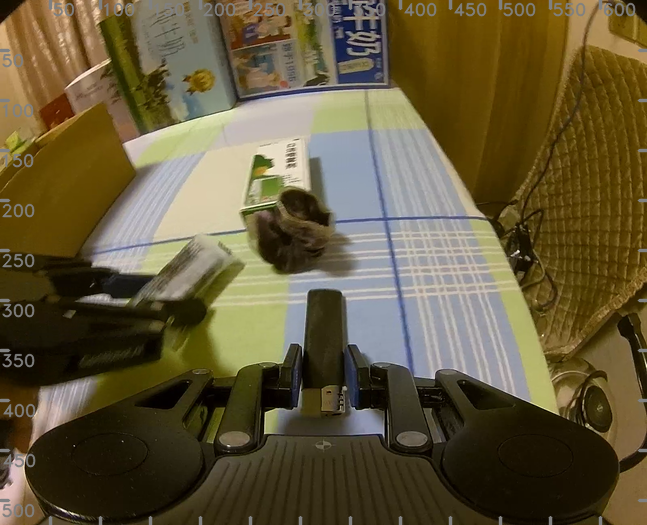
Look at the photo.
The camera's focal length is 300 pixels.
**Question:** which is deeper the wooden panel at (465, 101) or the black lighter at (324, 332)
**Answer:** The wooden panel.

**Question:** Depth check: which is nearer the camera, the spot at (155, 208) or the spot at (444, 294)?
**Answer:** The spot at (444, 294).

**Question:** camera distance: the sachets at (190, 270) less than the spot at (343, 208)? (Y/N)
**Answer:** Y.

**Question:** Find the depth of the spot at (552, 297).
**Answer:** 0.529 m.

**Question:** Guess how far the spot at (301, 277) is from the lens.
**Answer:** 0.217 m.

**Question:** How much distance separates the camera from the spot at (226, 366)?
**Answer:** 0.179 m.

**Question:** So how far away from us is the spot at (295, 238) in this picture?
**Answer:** 0.197 m.

